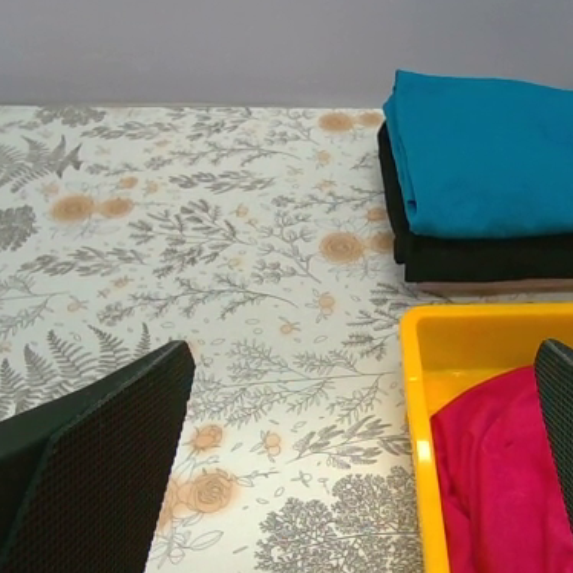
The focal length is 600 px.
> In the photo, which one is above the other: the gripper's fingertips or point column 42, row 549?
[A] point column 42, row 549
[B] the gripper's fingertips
[B]
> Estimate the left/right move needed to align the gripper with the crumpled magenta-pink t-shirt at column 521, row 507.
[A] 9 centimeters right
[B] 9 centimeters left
[A]
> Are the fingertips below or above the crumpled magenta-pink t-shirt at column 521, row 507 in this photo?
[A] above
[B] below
[A]
